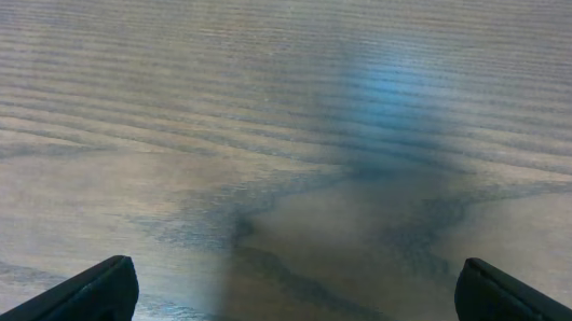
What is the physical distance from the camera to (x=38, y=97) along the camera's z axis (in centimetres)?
20.1

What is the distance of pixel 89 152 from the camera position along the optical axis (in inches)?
7.39

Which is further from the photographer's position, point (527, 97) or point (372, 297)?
point (527, 97)

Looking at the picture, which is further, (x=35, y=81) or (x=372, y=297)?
(x=35, y=81)

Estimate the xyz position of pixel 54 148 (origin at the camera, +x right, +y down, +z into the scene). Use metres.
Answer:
(-0.125, -0.007, 0.190)

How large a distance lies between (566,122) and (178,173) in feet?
0.672

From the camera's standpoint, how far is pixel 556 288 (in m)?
0.153

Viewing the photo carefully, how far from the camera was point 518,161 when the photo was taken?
174 mm

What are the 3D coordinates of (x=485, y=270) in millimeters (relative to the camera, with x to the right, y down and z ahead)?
(48, 27, 83)

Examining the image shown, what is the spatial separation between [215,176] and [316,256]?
0.064m

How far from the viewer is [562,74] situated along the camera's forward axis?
0.623 ft

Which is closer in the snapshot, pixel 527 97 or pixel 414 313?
pixel 414 313

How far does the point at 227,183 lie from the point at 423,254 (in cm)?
10.0

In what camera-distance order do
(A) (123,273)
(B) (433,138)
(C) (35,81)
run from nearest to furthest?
1. (A) (123,273)
2. (B) (433,138)
3. (C) (35,81)

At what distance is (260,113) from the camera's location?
191mm

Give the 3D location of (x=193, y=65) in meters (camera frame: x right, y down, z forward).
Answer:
(-0.054, -0.056, 0.204)

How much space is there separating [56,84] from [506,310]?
235 mm

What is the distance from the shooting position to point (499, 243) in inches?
6.35

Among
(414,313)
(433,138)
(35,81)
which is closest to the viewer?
(414,313)

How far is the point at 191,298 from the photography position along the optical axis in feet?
0.527

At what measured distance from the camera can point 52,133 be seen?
0.193 metres

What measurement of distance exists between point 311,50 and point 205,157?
8.7 centimetres

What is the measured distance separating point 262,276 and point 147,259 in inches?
2.19
